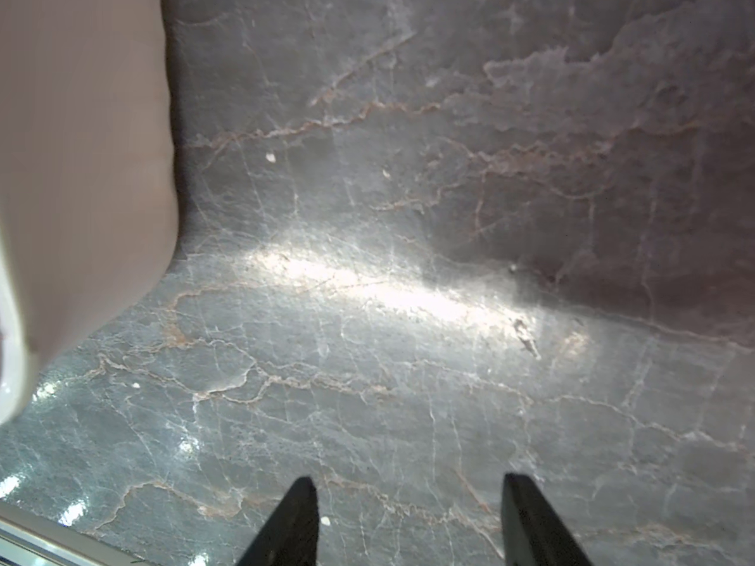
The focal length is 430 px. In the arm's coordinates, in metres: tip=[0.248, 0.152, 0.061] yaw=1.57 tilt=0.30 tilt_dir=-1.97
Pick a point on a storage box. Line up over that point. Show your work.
Storage box: pixel (73, 153)
Where the gripper would land: (456, 367)
Gap right in the picture ≈ -0.085 m
Gap up in the picture ≈ 0.068 m
Picture right, in the arm's axes = (cos(yaw), sin(yaw)) = (cos(1.57), sin(1.57)) = (0.001, 1.000)
Picture up, in the arm's axes = (-sin(yaw), cos(yaw)) = (-1.000, 0.001)
Move = gap right · picture right + gap up · picture up = -0.085 · (0.001, 1.000) + 0.068 · (-1.000, 0.001) = (-0.068, -0.085) m
Goal = tip + move = (0.248, 0.152) + (-0.068, -0.085) = (0.180, 0.067) m
Distance to move = √((-0.068)² + (-0.085)²) = 0.109 m
Lined up before the move (within 0.02 m)? 0.109 ≥ 0.02, so no
